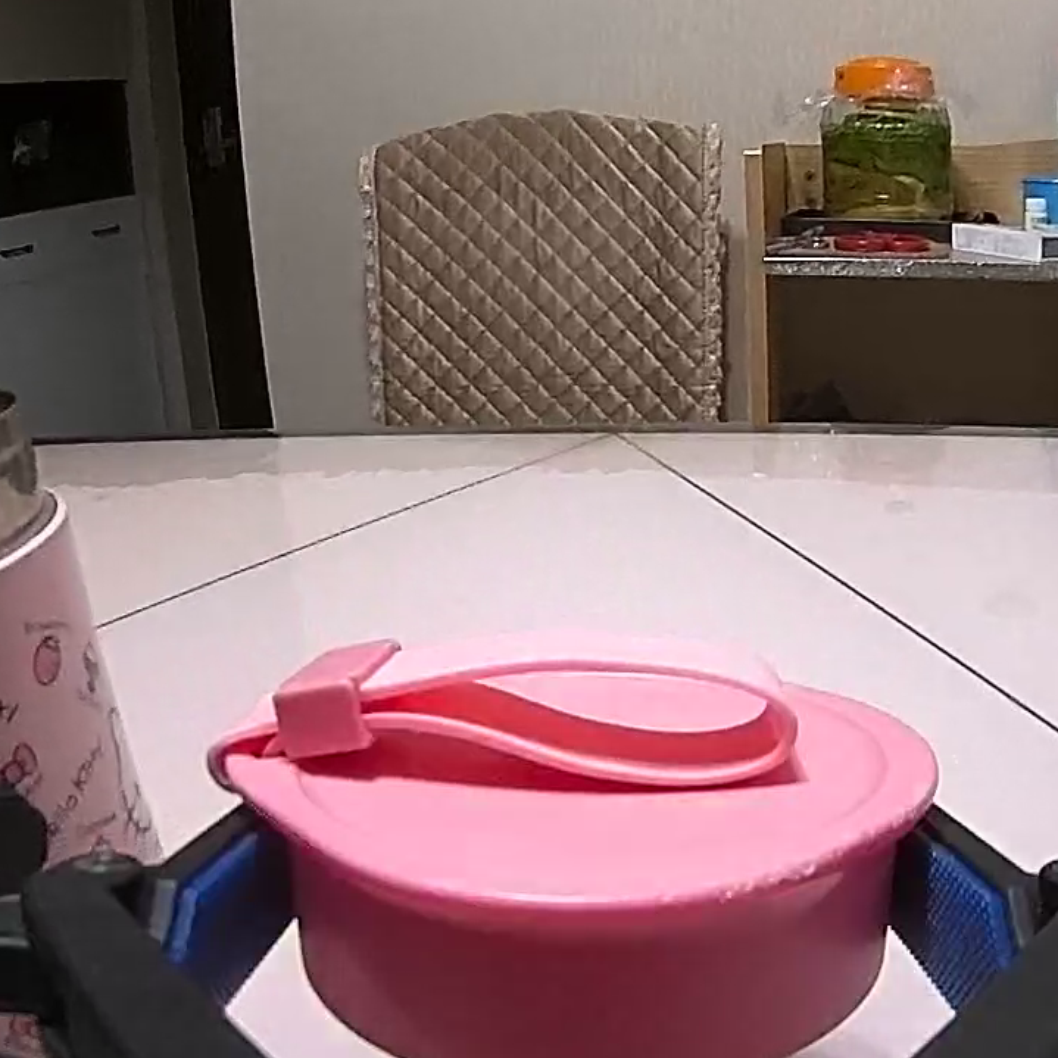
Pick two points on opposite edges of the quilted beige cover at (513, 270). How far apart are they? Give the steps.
Actual span ≈ 40.9 cm
Endpoints: (369, 274), (722, 265)
Span in pixels = √((722 - 369)² + (274 - 265)²) = 353 px
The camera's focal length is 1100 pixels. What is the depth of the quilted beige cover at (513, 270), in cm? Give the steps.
Depth = focal length · actual span / span in pixels = 1100 · 40.9 / 353 = 127.5 cm
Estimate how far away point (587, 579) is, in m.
0.417
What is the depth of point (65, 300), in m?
2.619
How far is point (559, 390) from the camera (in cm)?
123.9
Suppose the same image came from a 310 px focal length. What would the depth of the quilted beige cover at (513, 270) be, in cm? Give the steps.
Depth = focal length · actual span / span in pixels = 310 · 40.9 / 353 = 35.9 cm
